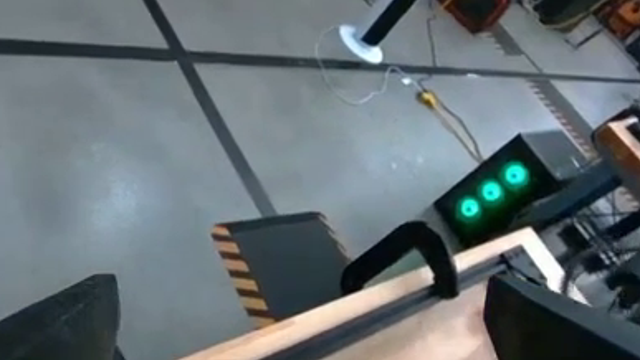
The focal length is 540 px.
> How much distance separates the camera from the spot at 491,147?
3209mm
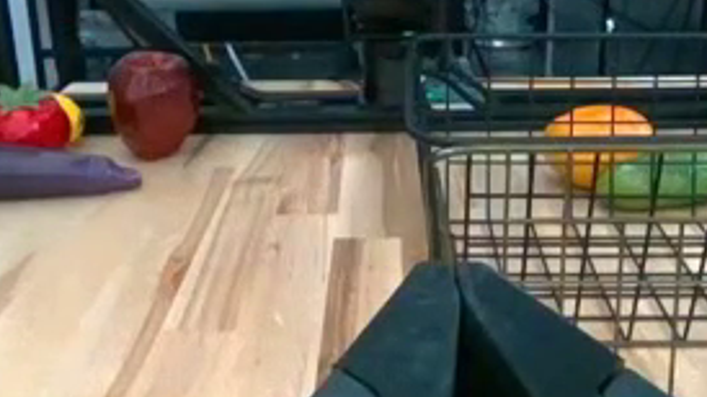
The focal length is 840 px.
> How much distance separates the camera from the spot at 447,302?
92mm
